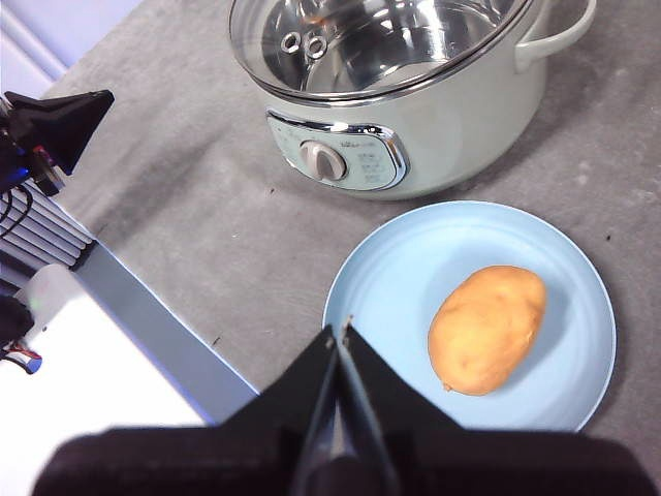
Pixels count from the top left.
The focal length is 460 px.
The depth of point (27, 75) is 1245 mm.
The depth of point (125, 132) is 596 mm.
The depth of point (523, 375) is 321 mm.
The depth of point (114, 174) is 563 mm.
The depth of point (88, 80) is 683 mm.
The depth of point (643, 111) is 389 mm.
